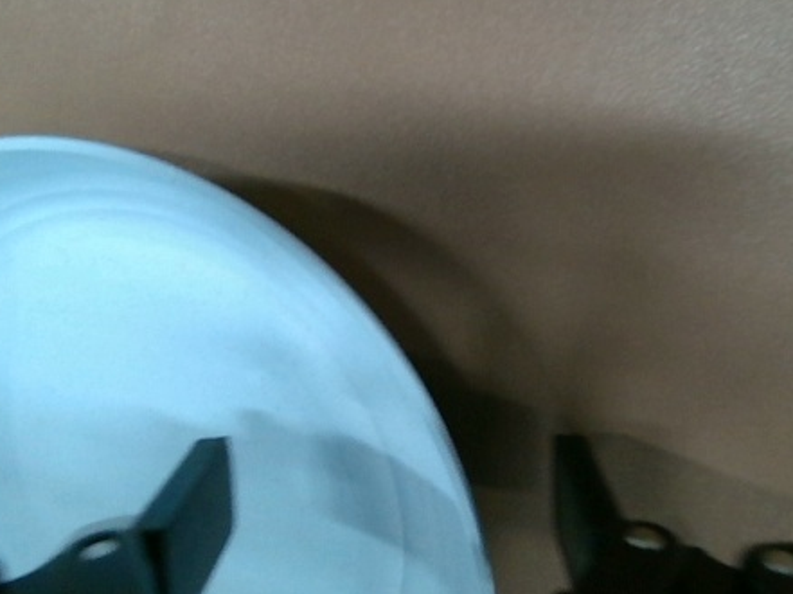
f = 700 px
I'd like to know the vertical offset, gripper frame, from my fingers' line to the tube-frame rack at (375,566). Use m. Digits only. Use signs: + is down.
No tube-frame rack visible.

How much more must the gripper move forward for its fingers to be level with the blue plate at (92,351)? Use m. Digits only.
0.024

